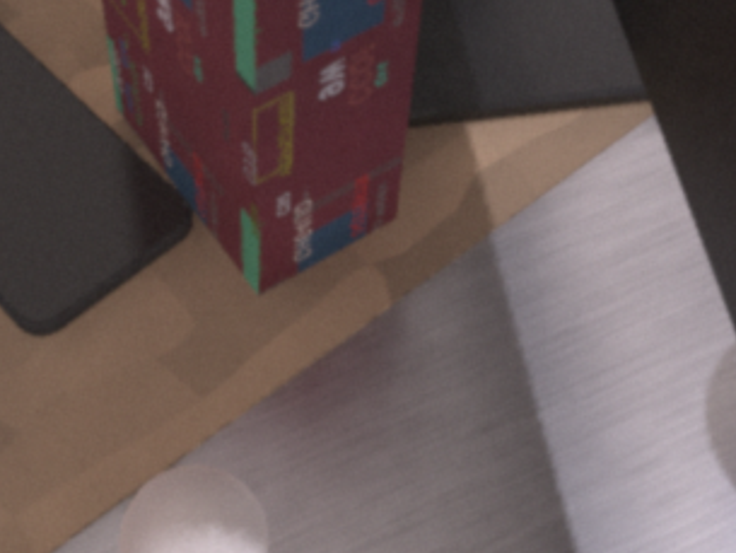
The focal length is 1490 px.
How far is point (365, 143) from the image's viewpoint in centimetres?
47.7

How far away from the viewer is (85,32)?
571 millimetres

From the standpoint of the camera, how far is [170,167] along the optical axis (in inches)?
20.78

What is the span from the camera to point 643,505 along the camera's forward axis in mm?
482

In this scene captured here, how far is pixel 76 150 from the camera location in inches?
20.89

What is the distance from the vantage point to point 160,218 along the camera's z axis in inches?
20.35

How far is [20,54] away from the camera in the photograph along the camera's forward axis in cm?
55.3

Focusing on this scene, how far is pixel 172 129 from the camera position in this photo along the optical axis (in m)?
0.503
